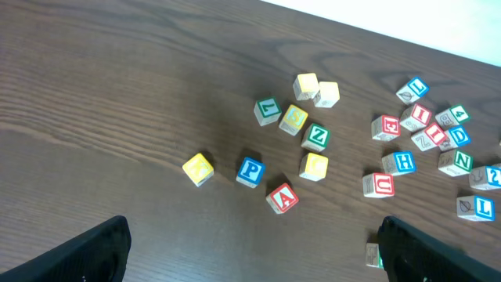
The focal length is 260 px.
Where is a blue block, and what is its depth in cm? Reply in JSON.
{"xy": [253, 168], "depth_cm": 34.5}
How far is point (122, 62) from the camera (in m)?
0.41
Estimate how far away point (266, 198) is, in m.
0.36
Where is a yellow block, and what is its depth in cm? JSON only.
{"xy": [197, 168], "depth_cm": 33.6}
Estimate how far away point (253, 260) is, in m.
0.34
